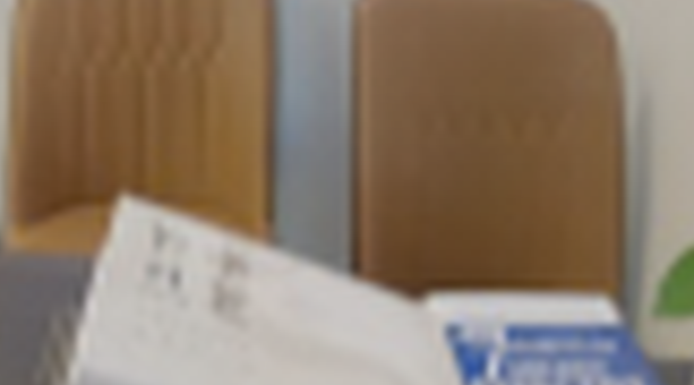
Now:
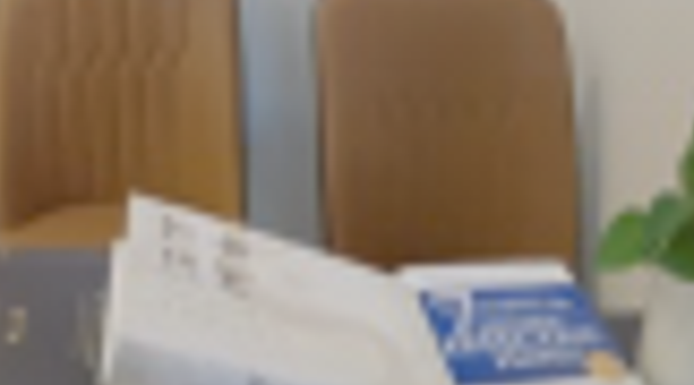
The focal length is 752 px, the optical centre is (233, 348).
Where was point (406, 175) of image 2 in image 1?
[444, 190]
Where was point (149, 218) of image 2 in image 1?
[139, 226]
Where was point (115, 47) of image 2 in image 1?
[145, 39]
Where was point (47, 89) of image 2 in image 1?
[71, 80]
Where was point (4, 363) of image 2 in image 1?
out of view
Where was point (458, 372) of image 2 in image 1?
out of view
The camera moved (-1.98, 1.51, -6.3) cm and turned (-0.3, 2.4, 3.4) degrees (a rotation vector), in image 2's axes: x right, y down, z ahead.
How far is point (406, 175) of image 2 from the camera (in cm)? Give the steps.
In image 1: (444, 190)
Lens distortion: too large to triangulate
Depth by eye ≈ 98.4 cm
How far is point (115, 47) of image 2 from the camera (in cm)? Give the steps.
In image 1: (145, 39)
Lens distortion: too large to triangulate
Depth by eye ≈ 114.5 cm
